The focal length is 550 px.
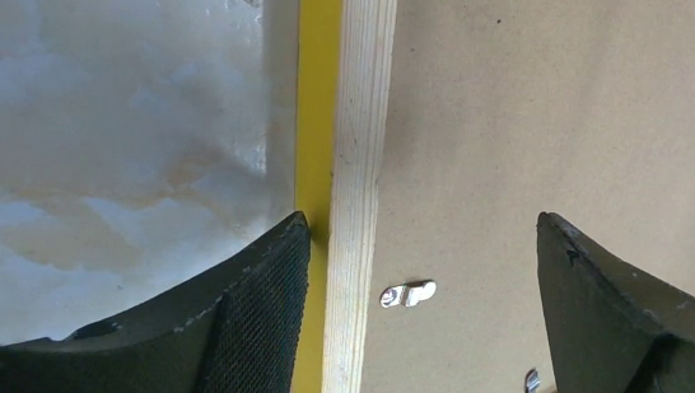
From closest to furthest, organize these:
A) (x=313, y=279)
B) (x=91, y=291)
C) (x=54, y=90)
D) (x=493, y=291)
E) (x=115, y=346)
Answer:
(x=115, y=346) → (x=54, y=90) → (x=91, y=291) → (x=313, y=279) → (x=493, y=291)

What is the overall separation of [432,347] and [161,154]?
144 mm

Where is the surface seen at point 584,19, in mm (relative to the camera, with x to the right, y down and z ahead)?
(89, -66, 192)

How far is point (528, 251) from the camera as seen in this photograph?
241 mm

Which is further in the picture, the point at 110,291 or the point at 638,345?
the point at 110,291

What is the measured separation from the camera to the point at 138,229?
14.3 cm

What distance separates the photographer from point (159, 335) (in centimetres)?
7.6

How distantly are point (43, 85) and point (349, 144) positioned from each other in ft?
0.233

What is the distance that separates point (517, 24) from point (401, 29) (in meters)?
0.050

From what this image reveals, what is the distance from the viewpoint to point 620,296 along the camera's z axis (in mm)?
85

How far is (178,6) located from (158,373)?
0.274 feet

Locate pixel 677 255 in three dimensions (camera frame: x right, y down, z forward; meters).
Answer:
(0.220, 0.040, 0.342)

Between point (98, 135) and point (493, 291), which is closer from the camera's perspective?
point (98, 135)

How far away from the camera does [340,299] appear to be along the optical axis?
0.591 ft

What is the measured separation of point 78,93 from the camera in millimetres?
122

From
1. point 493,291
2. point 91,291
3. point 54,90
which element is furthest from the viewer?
point 493,291

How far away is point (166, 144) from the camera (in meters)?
0.136

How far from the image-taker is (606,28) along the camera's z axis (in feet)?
0.661

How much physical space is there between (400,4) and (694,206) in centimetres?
28.0

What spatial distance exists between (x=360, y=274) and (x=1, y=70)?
0.110 meters

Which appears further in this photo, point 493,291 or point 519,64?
point 493,291

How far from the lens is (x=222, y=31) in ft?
0.425

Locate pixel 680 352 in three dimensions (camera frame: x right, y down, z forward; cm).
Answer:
(4.1, 1.9, 6.3)
